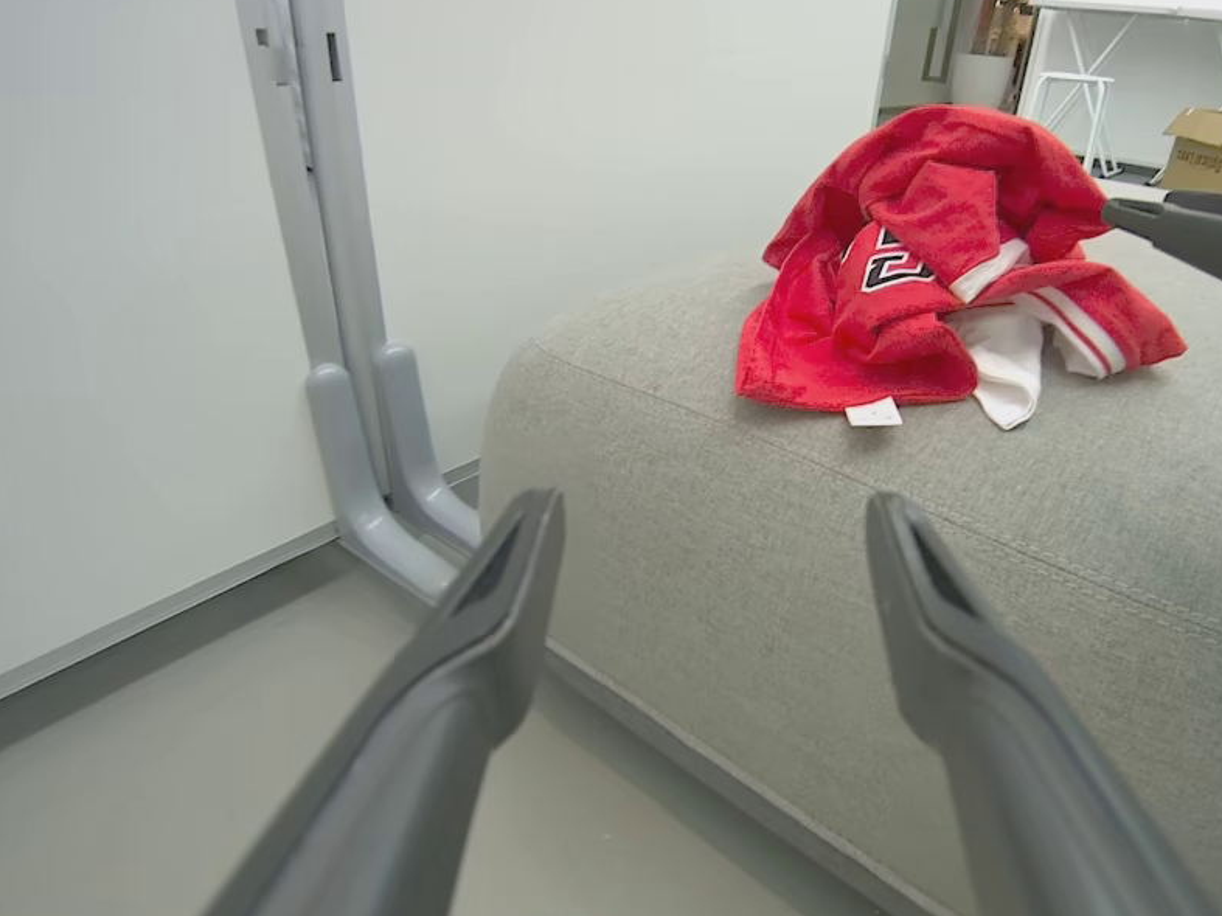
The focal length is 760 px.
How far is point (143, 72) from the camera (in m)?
0.494
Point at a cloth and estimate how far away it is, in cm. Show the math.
Location: (944, 216)
Endpoints: (918, 110), (964, 396)
Apparent size = sqrt((964 - 918)^2 + (396 - 110)^2) = 290 px
Real size ≈ 15.8 cm
Depth = focal length * real size / apparent size = 760 * 15.8 / 290 = 41.4 cm
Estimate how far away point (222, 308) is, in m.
0.590
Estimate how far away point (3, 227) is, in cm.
46.2
